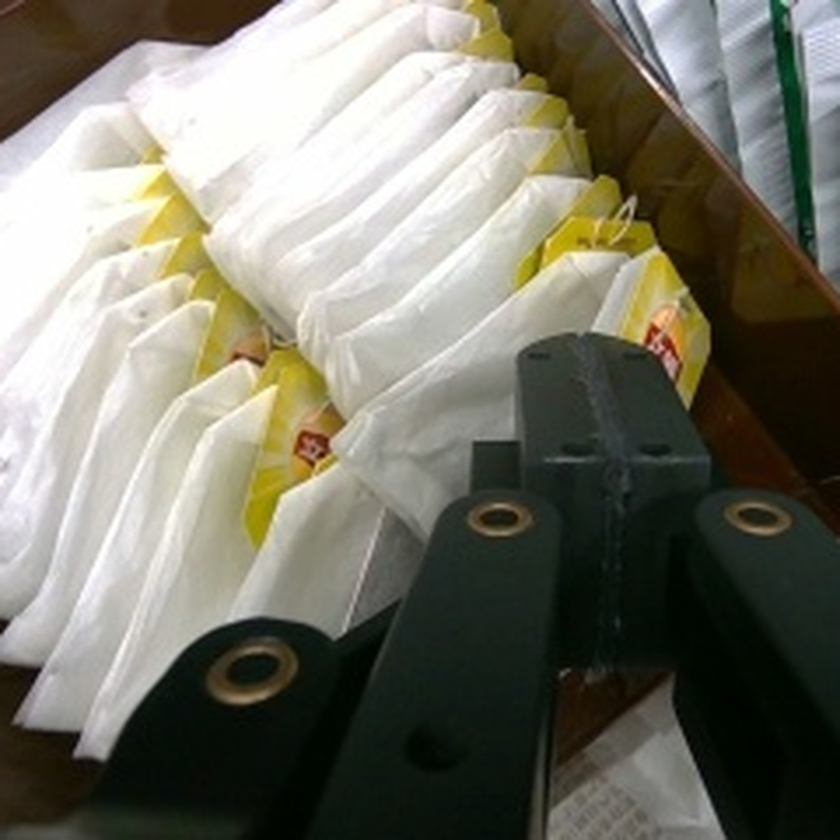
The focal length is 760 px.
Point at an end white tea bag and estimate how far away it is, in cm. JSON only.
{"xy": [61, 698], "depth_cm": 10.4}
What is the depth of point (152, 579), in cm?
10.9
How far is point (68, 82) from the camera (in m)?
0.117
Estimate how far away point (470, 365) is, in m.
0.119
